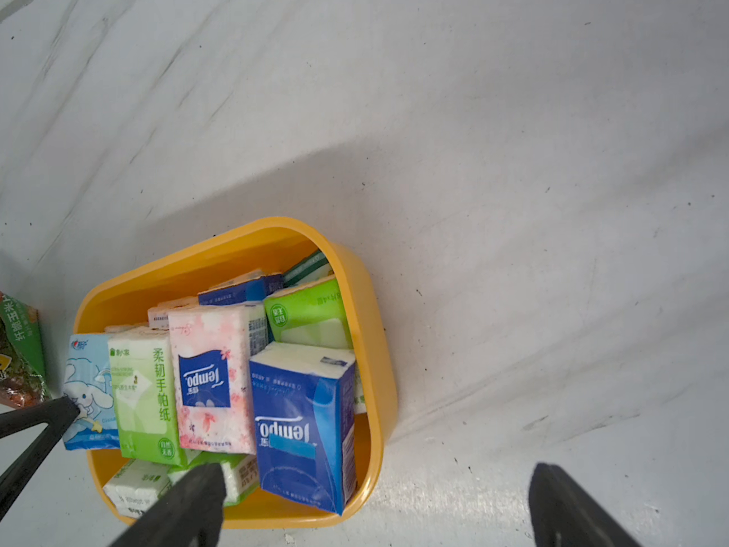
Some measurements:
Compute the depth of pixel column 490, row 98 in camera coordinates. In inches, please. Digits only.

9.1

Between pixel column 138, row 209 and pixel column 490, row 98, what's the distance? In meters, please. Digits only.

0.321

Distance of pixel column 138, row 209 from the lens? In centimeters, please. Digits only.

36.3

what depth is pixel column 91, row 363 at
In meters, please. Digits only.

0.248

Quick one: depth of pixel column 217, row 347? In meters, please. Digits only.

0.209

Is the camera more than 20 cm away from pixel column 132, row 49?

yes

